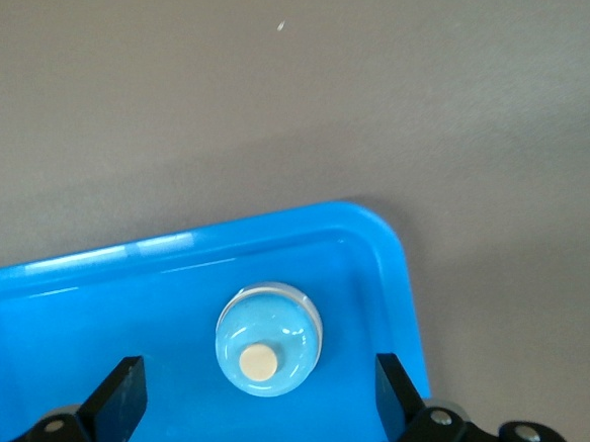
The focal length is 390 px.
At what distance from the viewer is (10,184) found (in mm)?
256

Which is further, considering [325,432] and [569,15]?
[325,432]

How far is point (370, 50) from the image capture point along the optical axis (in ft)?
0.730

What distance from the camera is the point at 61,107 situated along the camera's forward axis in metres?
0.247

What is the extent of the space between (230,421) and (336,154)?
0.604 ft

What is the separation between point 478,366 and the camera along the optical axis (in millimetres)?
235

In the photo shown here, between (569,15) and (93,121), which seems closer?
(569,15)

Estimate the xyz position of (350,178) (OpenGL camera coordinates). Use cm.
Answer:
(3.3, 2.5, -23.1)

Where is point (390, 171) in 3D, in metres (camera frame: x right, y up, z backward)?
(0.055, 0.029, -0.228)

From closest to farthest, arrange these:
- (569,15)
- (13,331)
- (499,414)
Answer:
(569,15)
(499,414)
(13,331)

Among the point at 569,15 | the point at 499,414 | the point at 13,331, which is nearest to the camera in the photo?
the point at 569,15

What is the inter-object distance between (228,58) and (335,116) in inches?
2.88

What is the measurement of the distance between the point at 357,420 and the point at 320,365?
42mm

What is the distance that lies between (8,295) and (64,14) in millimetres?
188

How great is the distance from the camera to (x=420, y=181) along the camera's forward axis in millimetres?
227

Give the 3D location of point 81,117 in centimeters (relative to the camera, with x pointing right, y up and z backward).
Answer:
(-13.7, 6.6, -24.6)

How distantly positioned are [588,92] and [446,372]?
176 millimetres

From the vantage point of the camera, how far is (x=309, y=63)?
8.93 inches

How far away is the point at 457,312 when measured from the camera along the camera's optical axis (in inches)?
9.16

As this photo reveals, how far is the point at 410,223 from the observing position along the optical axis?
0.756 feet

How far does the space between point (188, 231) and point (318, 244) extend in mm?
76

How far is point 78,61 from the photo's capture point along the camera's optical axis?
0.794ft
